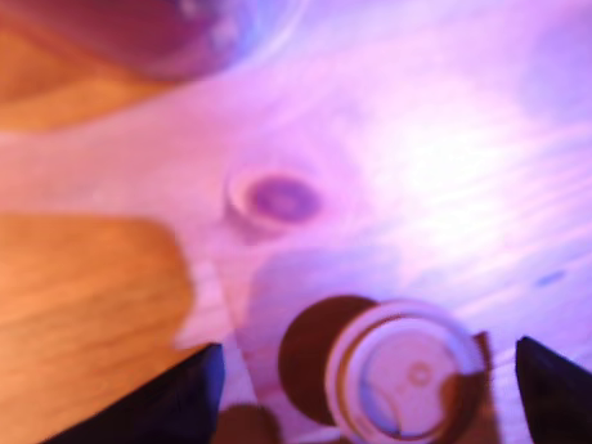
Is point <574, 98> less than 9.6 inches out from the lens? yes
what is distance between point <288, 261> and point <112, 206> 1.7 inches
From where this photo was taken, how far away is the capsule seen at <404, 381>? 4.3 inches
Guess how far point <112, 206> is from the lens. 5.5 inches
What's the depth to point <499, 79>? 5.6 inches
